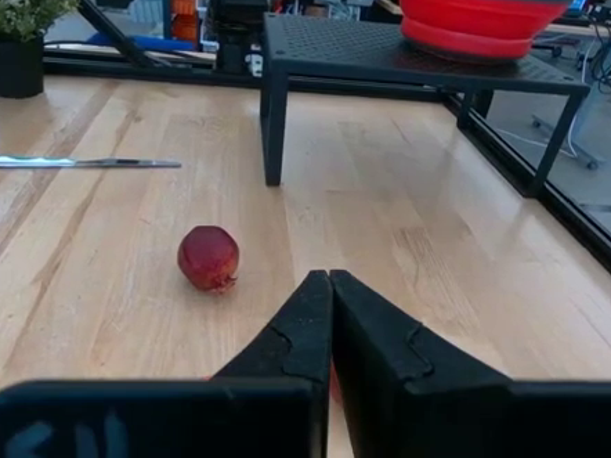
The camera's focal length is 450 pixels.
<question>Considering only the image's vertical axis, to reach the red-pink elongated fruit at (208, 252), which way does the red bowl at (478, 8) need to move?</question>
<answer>down</answer>
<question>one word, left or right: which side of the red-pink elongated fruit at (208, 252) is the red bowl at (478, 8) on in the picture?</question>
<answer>right</answer>
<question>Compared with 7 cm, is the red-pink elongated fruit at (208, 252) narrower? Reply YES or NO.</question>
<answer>YES</answer>
